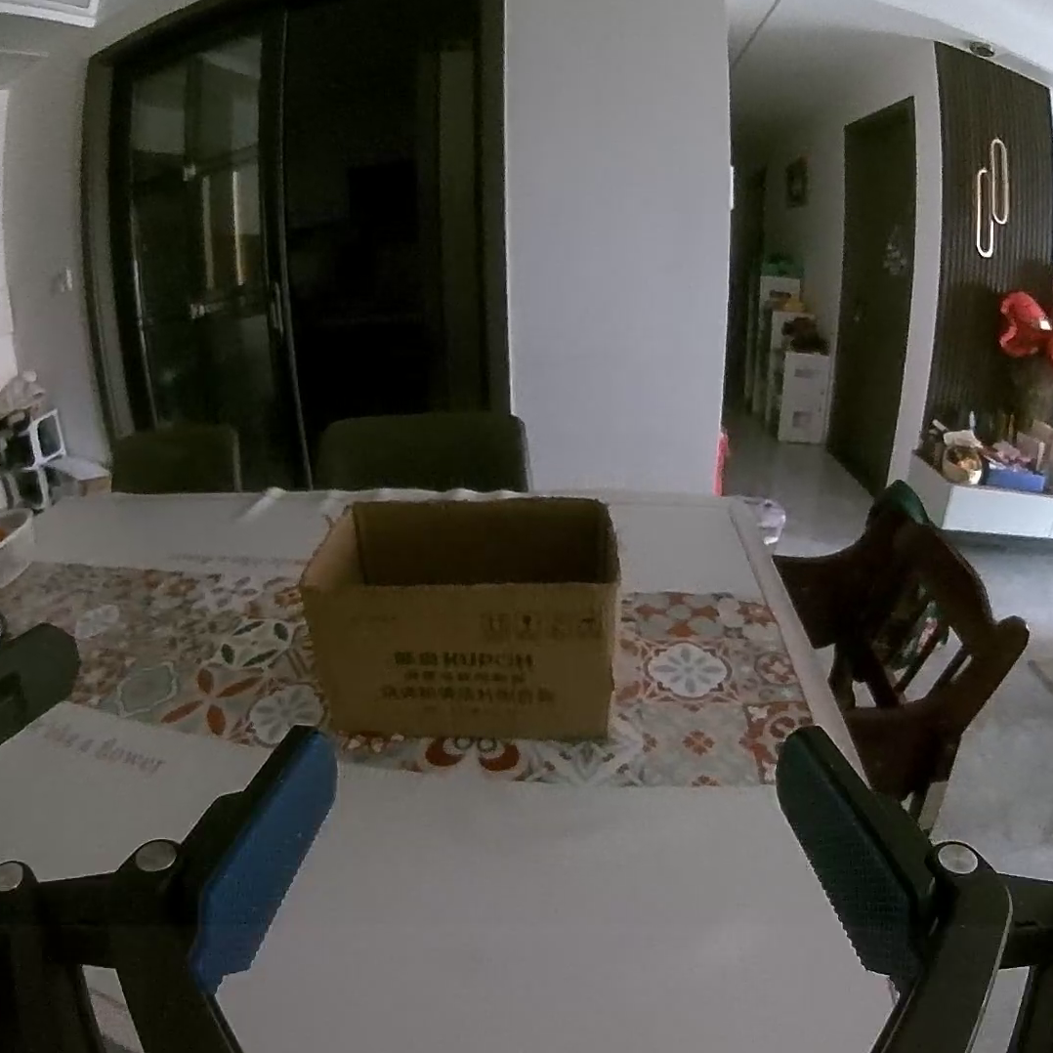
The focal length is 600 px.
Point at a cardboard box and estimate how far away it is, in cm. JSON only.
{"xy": [452, 619], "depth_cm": 40.8}
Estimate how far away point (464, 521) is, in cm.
52.8
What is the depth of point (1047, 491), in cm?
193.6
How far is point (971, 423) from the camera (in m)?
2.11
